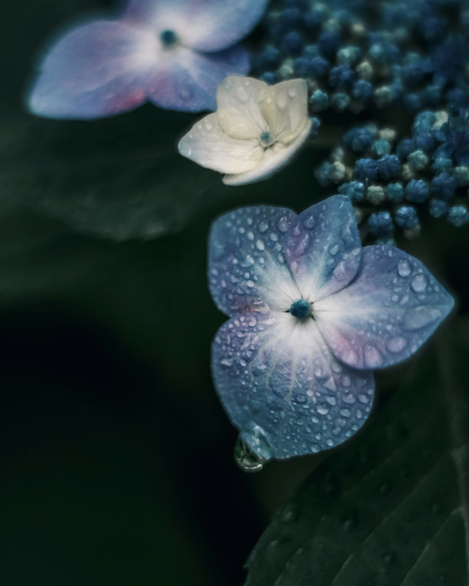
For this image, determine the depth of the water droplet at <420, 317>. A rough figure will do. Say it as you would aloud.

Twelve centimetres

Find the distance between the flower petal at <286, 385> and the white hydrangea floret at <250, 129>. A rough figure will do. Say it as you would aloud.

Four centimetres

Figure out whether point <255, 100> or point <169, 146> is nearer the camera.

Point <255, 100>

